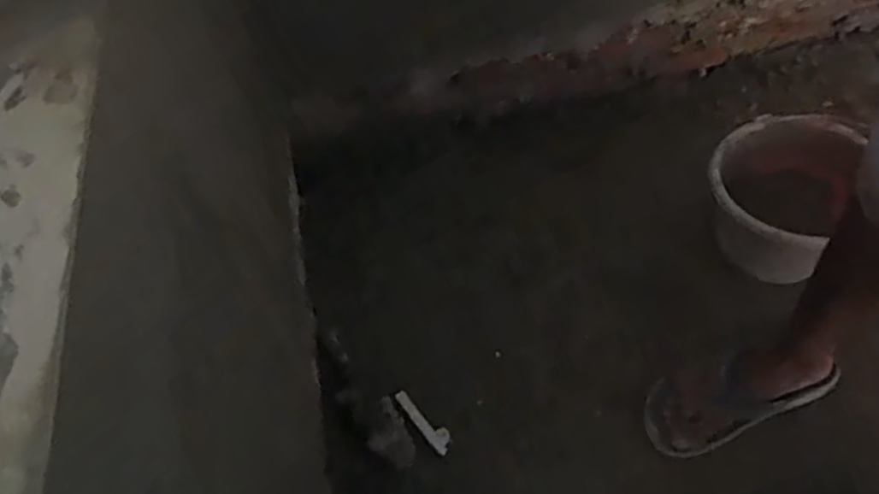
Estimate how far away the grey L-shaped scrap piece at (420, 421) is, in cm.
93.0
